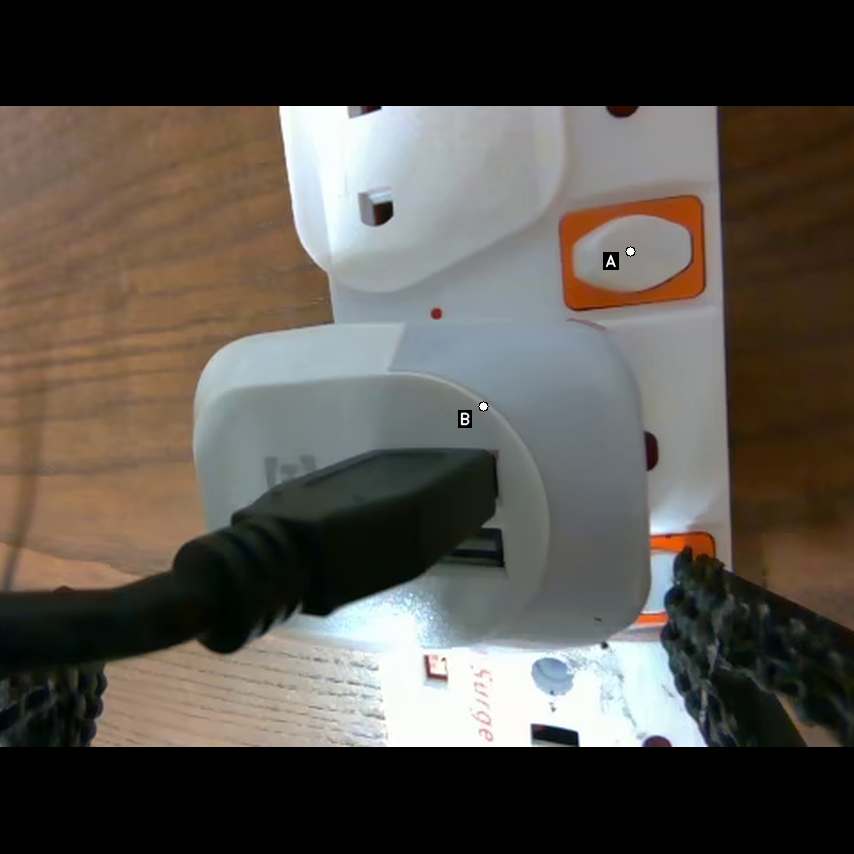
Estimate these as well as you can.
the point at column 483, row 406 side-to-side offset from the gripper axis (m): 0.015 right
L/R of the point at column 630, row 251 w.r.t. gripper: right
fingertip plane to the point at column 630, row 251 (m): 0.020
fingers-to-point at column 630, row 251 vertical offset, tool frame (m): 0.058 up
